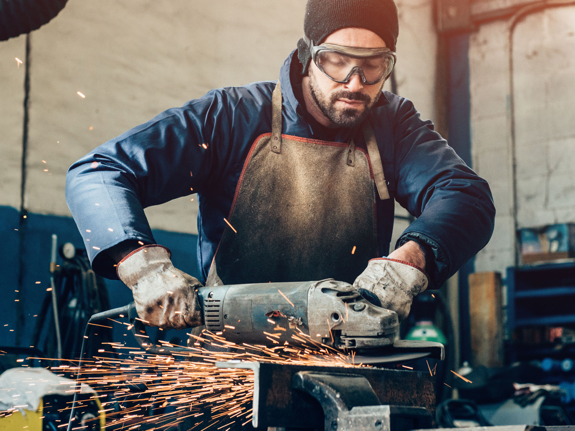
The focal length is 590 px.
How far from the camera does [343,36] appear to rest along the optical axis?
6.02 ft

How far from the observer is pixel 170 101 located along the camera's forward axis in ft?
13.3

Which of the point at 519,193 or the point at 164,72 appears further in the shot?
the point at 519,193

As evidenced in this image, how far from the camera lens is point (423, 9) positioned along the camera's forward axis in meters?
6.20

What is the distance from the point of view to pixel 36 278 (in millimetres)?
3256

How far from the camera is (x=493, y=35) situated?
6.07 metres

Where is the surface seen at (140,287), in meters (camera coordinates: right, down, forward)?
(-0.38, 0.18, 1.52)

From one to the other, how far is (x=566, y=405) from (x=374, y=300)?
3.48 m

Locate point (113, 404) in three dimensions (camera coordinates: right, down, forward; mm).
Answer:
(-706, 767, 2398)

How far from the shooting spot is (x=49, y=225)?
3.36 metres

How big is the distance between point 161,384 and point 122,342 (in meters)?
1.86

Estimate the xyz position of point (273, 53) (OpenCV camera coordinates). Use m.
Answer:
(-0.11, -1.28, 4.69)

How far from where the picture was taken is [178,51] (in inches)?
161

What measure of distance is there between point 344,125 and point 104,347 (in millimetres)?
1952

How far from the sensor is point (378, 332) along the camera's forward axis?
4.42 ft

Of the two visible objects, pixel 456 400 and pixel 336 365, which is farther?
pixel 456 400

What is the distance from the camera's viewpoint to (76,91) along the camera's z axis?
11.6 ft

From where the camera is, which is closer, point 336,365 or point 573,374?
point 336,365

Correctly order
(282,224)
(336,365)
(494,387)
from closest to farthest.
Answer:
(336,365) → (282,224) → (494,387)

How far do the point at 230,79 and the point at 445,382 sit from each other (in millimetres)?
2906

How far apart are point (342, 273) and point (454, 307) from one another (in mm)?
4307

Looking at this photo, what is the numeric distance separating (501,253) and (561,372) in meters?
1.43

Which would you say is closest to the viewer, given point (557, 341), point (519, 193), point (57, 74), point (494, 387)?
point (57, 74)
